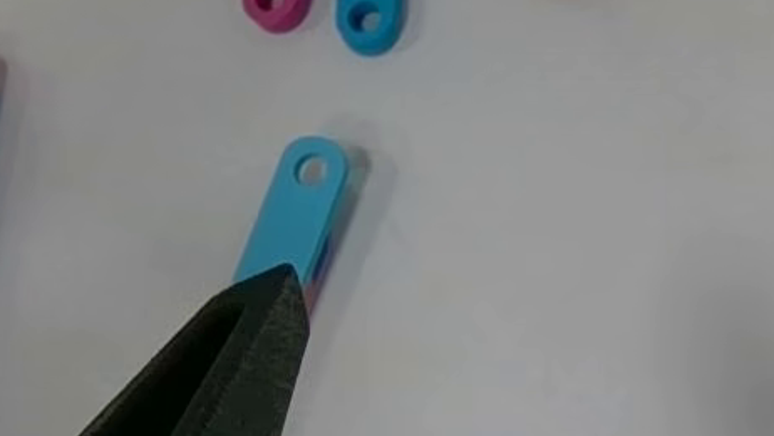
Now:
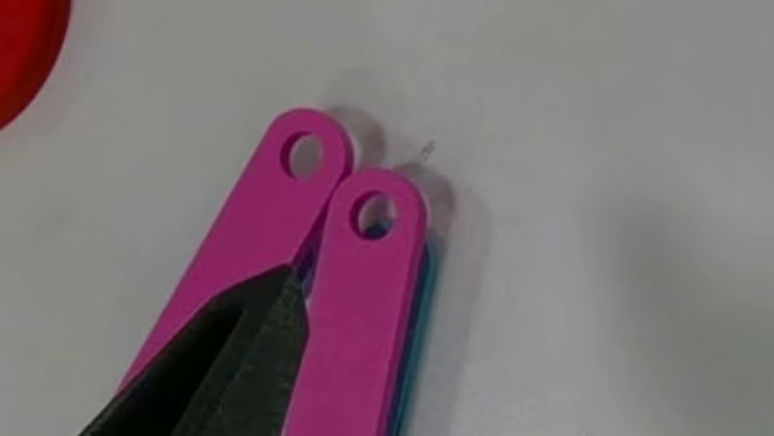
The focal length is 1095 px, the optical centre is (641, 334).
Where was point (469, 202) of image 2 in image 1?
[15, 66]
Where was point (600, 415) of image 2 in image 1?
[98, 179]
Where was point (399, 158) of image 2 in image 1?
out of view
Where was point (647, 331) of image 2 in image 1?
[125, 125]
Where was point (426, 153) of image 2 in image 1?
out of view
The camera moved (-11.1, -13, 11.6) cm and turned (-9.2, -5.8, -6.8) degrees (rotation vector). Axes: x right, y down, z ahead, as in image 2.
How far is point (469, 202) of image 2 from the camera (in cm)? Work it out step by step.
Same point in image 1: (15, 66)
Lens distortion: small
Without the rotation = (15, 66) rotated by (9.2, 5.8, 6.8) degrees = (169, -179)
Shift in y = -179 - 202 = -381 px
Pixels from centre = -179 - 334 = -513 px
Depth = (focal length * move down - pixels from centre * move ahead) / shift = (1095 * (-13) - (-513) * 11.6) / (-381) = (-14235 - (-5950.8)) / (-381) = -8284.2 / (-381) = 21.7 cm
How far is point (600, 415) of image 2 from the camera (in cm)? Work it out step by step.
Same point in image 1: (98, 179)
Lens distortion: small
Without the rotation = (98, 179) rotated by (9.2, 5.8, 6.8) degrees = (243, -53)
Shift in y = -53 - 415 = -468 px
Pixels from centre = -53 - 334 = -387 px
Depth = (focal length * move down - pixels from centre * move ahead) / shift = (1095 * (-13) - (-387) * 11.6) / (-468) = (-14235 - (-4489.2)) / (-468) = -9745.8 / (-468) = 20.8 cm
